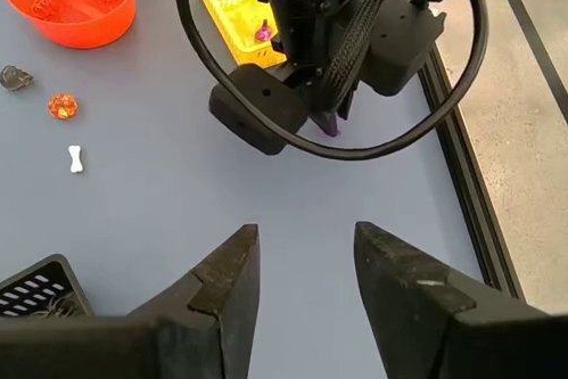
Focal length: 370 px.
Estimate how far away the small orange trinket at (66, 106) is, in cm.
31.9
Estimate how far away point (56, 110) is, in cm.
33.5
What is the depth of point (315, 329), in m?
0.30
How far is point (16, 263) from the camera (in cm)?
29.3
